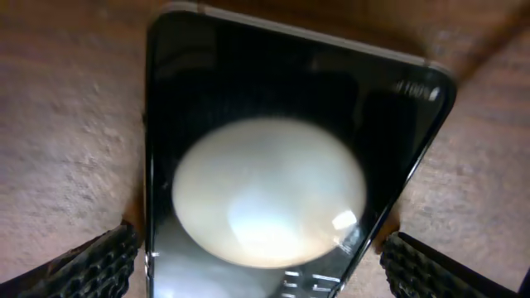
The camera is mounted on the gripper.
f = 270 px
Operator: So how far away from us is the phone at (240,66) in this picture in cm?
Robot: 6.4 centimeters
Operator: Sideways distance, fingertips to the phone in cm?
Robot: left by 0.5 centimeters
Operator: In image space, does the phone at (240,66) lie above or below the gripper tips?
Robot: above
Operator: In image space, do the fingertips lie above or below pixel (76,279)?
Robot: above
